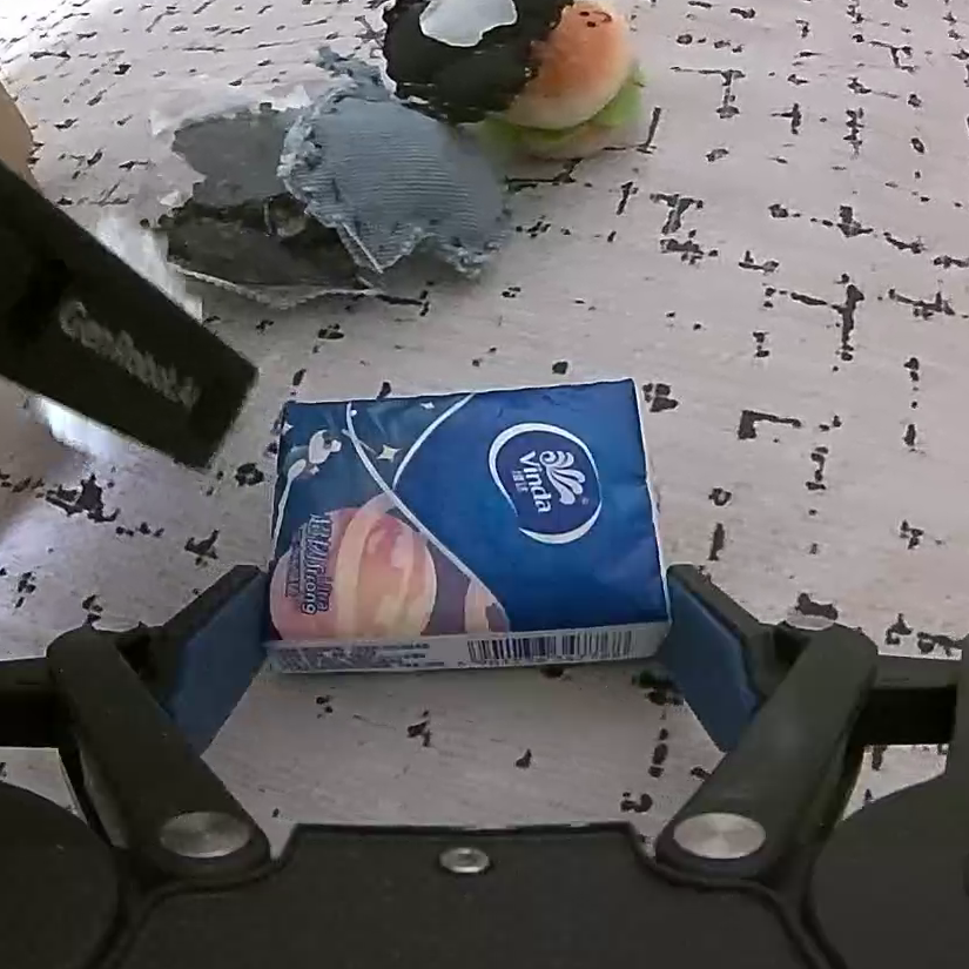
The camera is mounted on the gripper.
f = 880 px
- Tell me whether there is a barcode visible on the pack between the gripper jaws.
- Yes, a barcode is visible along the pack's near edge.
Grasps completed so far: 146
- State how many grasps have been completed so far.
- 146 grasps
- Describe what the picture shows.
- A gripper's two jaws are on either side of a blue Vinda pack on a pale, dark-flecked surface, with a frayed blue-grey fabric item and a burger-shaped toy behind it.
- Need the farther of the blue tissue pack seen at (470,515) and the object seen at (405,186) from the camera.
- The object seen at (405,186)
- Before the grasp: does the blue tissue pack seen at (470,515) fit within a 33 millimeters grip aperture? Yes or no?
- No
